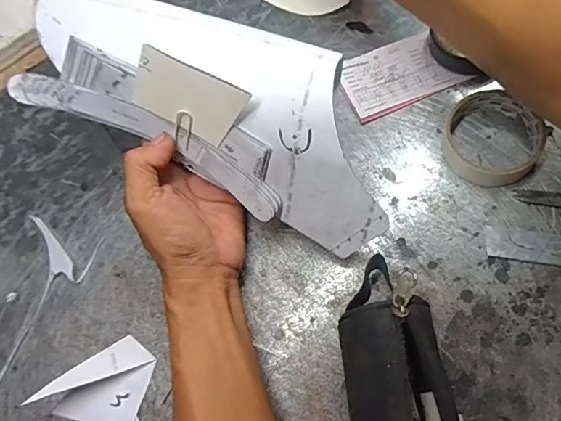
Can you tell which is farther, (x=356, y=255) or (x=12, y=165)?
(x=12, y=165)

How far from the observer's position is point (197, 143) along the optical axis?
0.331 metres

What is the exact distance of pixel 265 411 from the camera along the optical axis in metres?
0.293

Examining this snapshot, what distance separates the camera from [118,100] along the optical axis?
0.331 m

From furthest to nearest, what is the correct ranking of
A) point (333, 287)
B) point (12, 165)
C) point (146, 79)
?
point (12, 165), point (333, 287), point (146, 79)

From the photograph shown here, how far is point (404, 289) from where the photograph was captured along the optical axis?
27.8 centimetres

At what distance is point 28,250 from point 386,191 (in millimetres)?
304

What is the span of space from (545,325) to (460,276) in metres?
0.072

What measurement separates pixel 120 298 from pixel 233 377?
0.130 m

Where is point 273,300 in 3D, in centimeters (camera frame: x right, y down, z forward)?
(-0.4, 7.2, 35.1)

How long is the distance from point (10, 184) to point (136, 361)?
206 mm

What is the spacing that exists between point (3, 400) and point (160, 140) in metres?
0.226

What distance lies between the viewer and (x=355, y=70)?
427mm

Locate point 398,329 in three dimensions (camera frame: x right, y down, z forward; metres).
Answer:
(0.073, 0.074, 0.260)

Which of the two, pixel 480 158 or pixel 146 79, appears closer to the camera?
pixel 146 79

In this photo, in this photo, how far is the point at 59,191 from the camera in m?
0.424

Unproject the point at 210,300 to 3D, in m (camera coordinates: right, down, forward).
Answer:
(-0.045, 0.062, 0.312)

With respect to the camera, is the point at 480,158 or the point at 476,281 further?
the point at 480,158

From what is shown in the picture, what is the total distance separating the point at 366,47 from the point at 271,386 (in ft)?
1.075

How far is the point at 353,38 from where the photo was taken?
0.448 m

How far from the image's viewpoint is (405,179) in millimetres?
375

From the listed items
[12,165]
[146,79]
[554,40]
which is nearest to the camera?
[554,40]

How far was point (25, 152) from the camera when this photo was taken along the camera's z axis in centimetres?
44.7
